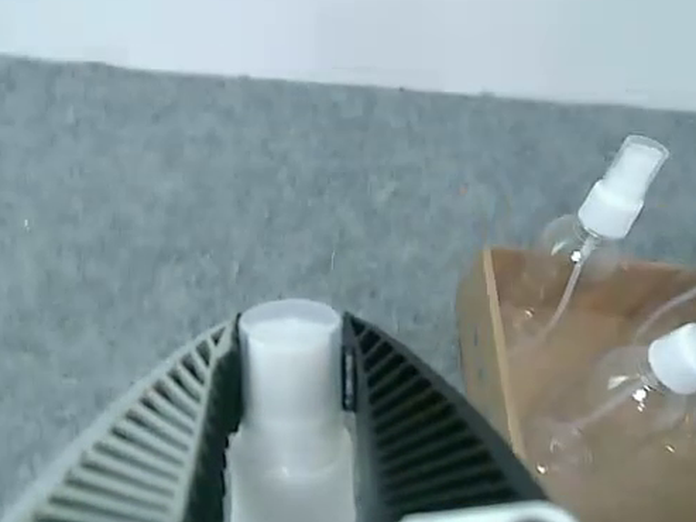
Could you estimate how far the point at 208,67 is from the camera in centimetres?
55.3

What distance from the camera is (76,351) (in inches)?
14.00

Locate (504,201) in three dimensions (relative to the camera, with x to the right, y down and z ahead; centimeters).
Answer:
(12.2, -4.7, 49.8)

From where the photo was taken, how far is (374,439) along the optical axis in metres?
0.099

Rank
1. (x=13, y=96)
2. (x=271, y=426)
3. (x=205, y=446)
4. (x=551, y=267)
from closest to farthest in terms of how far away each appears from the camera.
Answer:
1. (x=205, y=446)
2. (x=271, y=426)
3. (x=551, y=267)
4. (x=13, y=96)

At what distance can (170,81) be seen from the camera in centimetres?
51.7

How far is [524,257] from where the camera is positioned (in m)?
0.387

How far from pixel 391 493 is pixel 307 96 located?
0.482 metres

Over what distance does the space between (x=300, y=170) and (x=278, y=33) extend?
135 mm

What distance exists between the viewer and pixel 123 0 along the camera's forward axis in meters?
0.501

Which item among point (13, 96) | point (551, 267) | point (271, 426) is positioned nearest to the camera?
point (271, 426)

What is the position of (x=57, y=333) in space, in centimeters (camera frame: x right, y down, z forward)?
(-16.6, 4.2, 36.1)

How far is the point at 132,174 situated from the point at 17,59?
155mm

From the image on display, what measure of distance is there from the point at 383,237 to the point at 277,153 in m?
0.111

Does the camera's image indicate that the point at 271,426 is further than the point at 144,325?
No

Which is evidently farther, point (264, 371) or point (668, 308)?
point (668, 308)

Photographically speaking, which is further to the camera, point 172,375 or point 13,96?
point 13,96

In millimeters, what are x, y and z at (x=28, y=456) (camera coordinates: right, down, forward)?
(-158, 97, 314)

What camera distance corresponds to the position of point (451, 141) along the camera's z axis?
1.746 ft

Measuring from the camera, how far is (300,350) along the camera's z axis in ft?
0.390

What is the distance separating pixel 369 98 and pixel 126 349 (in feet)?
0.999

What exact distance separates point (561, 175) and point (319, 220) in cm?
21.0

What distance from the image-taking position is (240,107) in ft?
1.692
